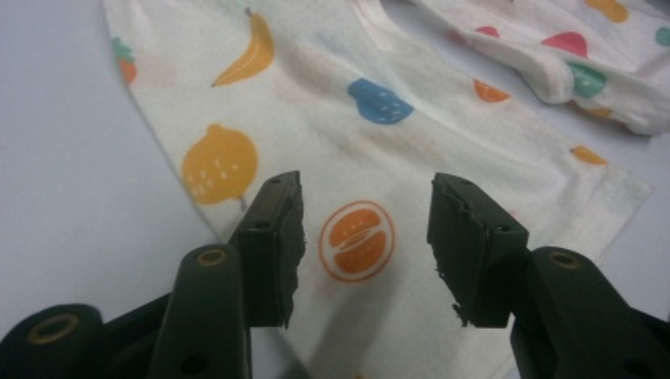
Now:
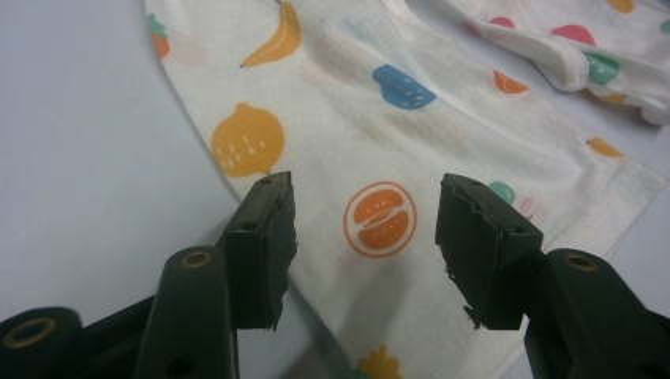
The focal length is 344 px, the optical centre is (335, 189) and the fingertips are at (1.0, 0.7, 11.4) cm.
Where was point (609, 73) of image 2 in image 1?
[595, 86]
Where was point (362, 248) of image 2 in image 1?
[338, 273]
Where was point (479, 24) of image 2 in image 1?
[463, 32]
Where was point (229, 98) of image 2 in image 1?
[201, 120]
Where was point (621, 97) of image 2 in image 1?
[608, 111]
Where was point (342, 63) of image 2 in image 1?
[316, 79]
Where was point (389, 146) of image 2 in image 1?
[366, 163]
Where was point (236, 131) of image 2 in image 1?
[207, 155]
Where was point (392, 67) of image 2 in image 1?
[368, 80]
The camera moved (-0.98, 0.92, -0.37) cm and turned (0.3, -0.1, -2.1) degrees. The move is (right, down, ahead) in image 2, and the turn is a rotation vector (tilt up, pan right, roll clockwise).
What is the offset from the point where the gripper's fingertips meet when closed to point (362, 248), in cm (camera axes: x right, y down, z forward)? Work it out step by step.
Match in image 1: (338, 273)
Lens distortion: small
With the camera's turn undone = (338, 273) rotated by (-0.3, 0.1, 2.1) degrees = (335, 275)
Disparity in x = 335 − 362 = -27 px
Pixels from centre = 335 − 335 = 0 px
Depth = (focal length × move right − pixels from centre × move ahead) / disparity = (344 × (-0.98) − 0 × (-0.37)) / (-27) = (-337.12 − 0) / (-27) = -337.12 / (-27) = 12.5 cm
Right of the camera = (x − centre x) × depth / focal length = (362 − 335) × 12.5 / 344 = 1.0 cm
Down from the camera = (y − centre y) × depth / focal length = (248 − 189) × 12.5 / 344 = 2.1 cm
Offset = (right, down, depth) − fingertips = (1.0, 2.1, 12.5) − (1.0, 0.7, 11.4) = (0.0, 1.4, 1.1) cm
Between the fingers? maybe
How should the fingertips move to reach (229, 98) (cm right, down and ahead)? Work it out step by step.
Match in image 1: (201, 120)
Lens distortion: small
With the camera's turn undone = (201, 120) rotated by (-0.3, 0.1, 2.1) degrees = (204, 117)
Disparity in x = 204 − 229 = -25 px
Pixels from centre = 204 − 335 = -131 px
Depth = (focal length × move right − pixels from centre × move ahead) / disparity = (344 × (-0.98) − (-131) × (-0.37)) / (-25) = (-337.12 − 48.47) / (-25) = -385.59 / (-25) = 15.4 cm
Right of the camera = (x − centre x) × depth / focal length = (229 − 335) × 15.4 / 344 = -4.7 cm
Down from the camera = (y − centre y) × depth / focal length = (98 − 189) × 15.4 / 344 = -4.1 cm
Offset = (right, down, depth) − fingertips = (-4.7, -4.1, 15.4) − (1.0, 0.7, 11.4) = (-5.7, -4.8, 4.0) cm
Between the fingers? no
